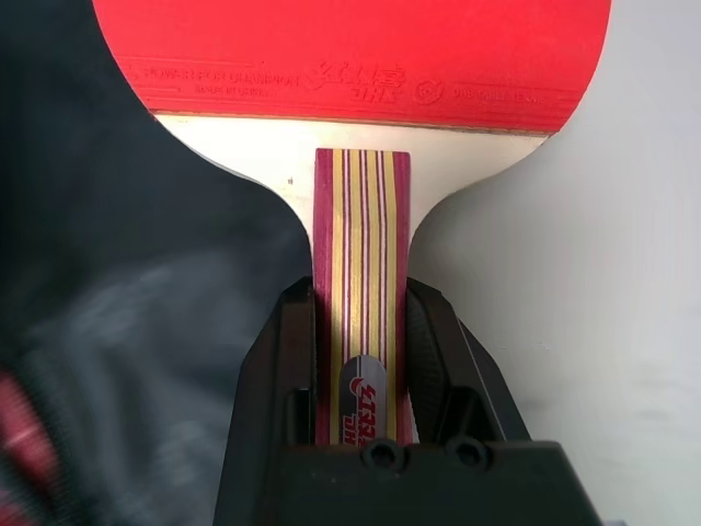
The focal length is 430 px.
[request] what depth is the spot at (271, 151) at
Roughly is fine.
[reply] 122 mm
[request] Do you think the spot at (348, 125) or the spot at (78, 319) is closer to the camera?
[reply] the spot at (348, 125)
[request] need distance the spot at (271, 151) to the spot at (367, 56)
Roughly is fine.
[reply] 37 mm
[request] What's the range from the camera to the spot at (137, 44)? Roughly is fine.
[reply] 111 mm
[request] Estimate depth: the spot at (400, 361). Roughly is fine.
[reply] 119 mm
